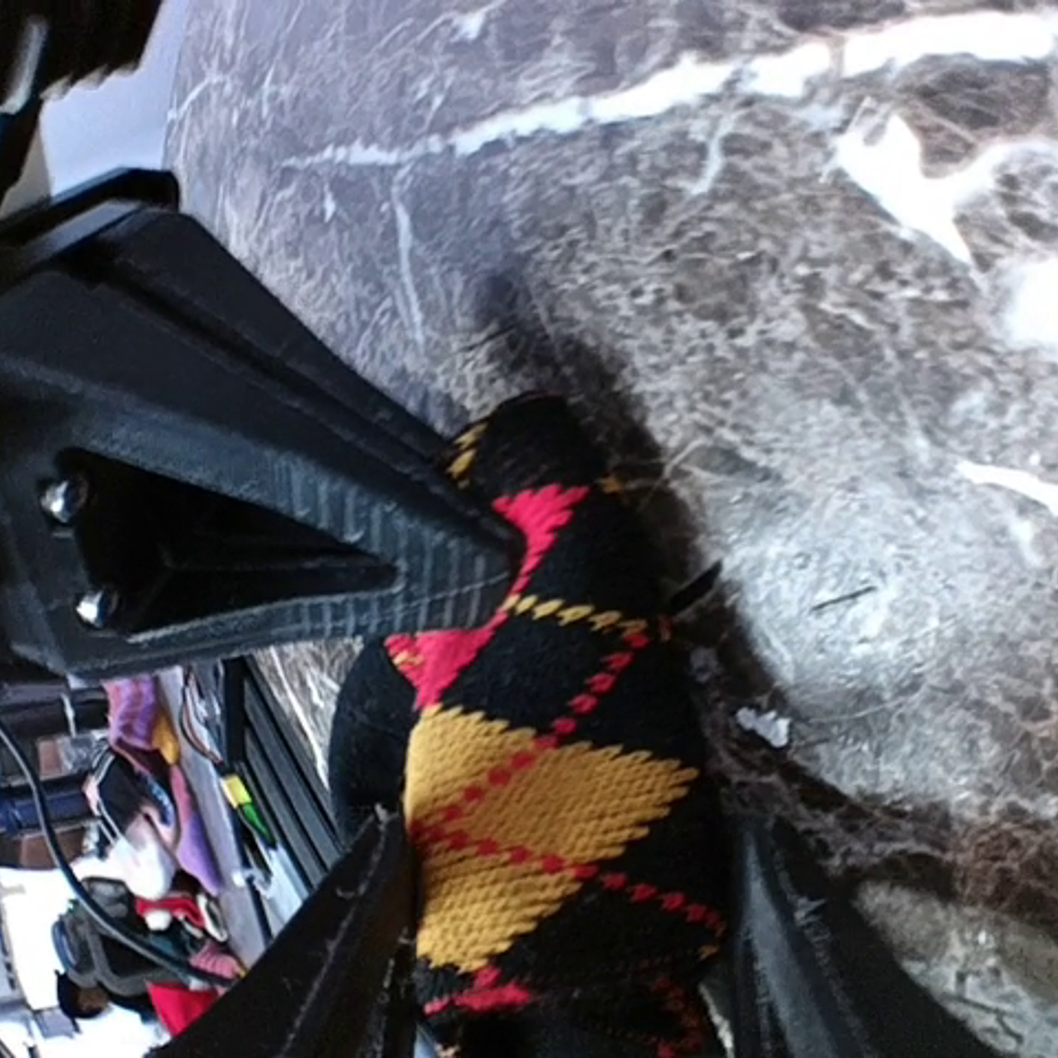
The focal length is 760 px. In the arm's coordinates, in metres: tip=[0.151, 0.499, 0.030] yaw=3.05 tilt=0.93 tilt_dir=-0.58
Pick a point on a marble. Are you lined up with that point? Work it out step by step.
Marble: pixel (909, 292)
Where the gripper would land if it went straight down: (574, 907)
Error right in the image: about 0.037 m
Error up in the image: about 0.077 m
Image right, in the arm's axes = (cos(yaw), sin(yaw)) = (cos(3.05), sin(3.05)) = (-0.996, 0.091)
Image up, in the arm's axes = (-sin(yaw), cos(yaw)) = (-0.091, -0.996)
Move = error right * image right + error up * image up = 0.037 * (-0.996, 0.091) + 0.077 * (-0.091, -0.996) = (-0.044, -0.073) m
Goal = tip + move = (0.151, 0.499) + (-0.044, -0.073) = (0.107, 0.426) m
Distance to move = sqrt((-0.044)^2 + (-0.073)^2) = 0.085 m
Lined up (within 0.02 m)? 0.085 >= 0.02, so no
